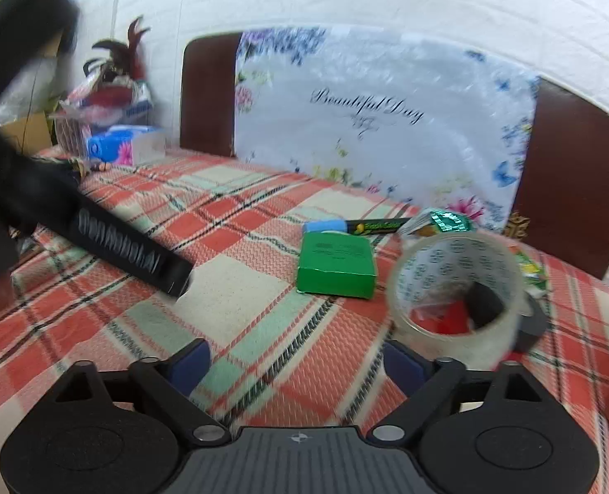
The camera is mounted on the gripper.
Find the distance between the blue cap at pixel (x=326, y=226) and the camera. Roughly 0.311 m
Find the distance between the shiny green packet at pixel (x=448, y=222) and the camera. Roughly 0.306 m
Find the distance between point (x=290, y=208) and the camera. Roughly 0.362 m
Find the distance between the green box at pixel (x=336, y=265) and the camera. Roughly 0.243 m
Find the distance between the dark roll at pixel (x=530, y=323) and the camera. Roughly 0.190 m
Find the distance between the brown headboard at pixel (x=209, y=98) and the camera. Roughly 0.509 m
